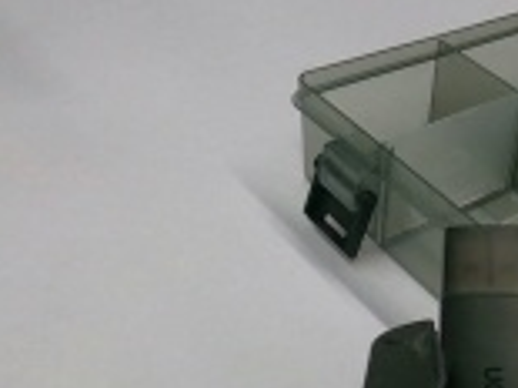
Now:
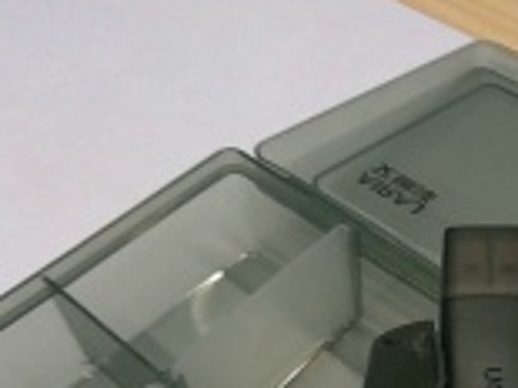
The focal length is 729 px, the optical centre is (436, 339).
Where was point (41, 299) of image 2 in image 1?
[430, 57]
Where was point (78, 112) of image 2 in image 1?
[399, 9]
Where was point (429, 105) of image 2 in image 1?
out of view
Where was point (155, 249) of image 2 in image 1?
[493, 57]
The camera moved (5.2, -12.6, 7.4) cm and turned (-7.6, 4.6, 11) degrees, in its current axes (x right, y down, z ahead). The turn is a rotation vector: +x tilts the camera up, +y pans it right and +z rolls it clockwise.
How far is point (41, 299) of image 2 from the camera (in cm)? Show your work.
Same point in image 1: (430, 57)
Lens distortion: small
With the camera's turn undone = (430, 57) rotated by (7.6, -4.6, -11) degrees = (302, -50)
Shift in y = -50 - 299 = -349 px
Pixels from centre = -50 - 339 = -389 px
Depth = (focal length * move down - pixels from centre * move ahead) / shift = (729 * (-12.6) - (-389) * 7.4) / (-349) = (-9185.4 - (-2878.6)) / (-349) = -6306.8 / (-349) = 18.1 cm
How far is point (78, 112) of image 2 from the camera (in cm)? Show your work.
Same point in image 1: (399, 9)
Lens distortion: small
With the camera's turn undone = (399, 9) rotated by (7.6, -4.6, -11) degrees = (258, -99)
Shift in y = -99 - 112 = -211 px
Pixels from centre = -99 - 339 = -438 px
Depth = (focal length * move down - pixels from centre * move ahead) / shift = (729 * (-12.6) - (-438) * 7.4) / (-211) = (-9185.4 - (-3241.2)) / (-211) = -5944.2 / (-211) = 28.2 cm
